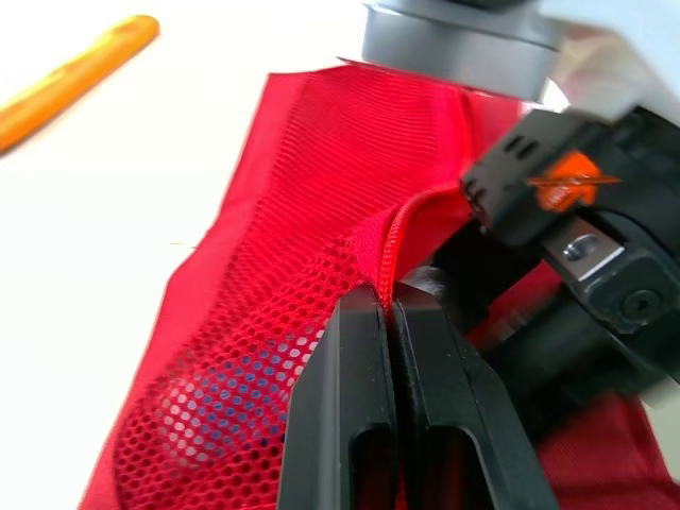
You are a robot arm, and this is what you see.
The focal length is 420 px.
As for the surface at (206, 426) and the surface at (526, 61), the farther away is the surface at (206, 426).
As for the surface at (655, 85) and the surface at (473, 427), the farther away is the surface at (655, 85).
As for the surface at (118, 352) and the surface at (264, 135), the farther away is the surface at (264, 135).
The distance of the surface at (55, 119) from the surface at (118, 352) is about 13.0 inches.
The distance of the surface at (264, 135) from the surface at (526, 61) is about 7.6 inches.
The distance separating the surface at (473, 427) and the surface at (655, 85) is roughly 2.8 inches.
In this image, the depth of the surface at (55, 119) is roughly 15.5 inches.
